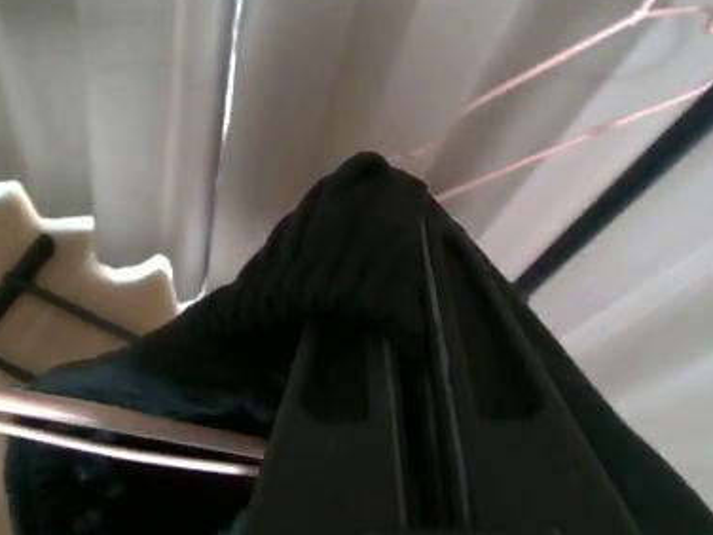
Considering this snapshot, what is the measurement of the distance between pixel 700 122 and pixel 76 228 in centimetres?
118.9

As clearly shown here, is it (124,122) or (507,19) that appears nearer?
(507,19)

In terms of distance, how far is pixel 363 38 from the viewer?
2.226ft

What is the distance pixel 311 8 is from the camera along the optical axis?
0.672m

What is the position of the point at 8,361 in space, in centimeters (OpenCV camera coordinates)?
(-64.5, 17.4, 112.2)

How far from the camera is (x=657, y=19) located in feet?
1.812

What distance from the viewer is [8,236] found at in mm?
1221

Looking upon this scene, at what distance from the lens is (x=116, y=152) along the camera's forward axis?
3.297 feet

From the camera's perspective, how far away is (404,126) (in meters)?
0.757

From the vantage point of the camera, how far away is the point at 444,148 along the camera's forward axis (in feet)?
2.502

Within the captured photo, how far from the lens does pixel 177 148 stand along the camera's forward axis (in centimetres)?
95.2

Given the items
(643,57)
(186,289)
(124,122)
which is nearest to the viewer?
(643,57)

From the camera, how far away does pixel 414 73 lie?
69.0cm

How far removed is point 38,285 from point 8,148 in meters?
0.276

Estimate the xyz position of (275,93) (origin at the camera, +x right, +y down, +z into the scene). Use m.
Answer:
(-0.105, -0.228, 0.795)

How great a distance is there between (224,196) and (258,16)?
0.383m

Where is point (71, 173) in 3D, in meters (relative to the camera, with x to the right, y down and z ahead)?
(-0.514, -0.169, 1.087)

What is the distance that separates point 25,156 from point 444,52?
795 millimetres

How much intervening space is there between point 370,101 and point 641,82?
304 mm

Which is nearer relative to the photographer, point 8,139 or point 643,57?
point 643,57

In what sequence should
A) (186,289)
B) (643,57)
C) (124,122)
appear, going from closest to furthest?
1. (643,57)
2. (124,122)
3. (186,289)

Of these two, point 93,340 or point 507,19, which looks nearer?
point 507,19

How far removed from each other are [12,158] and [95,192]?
157 mm
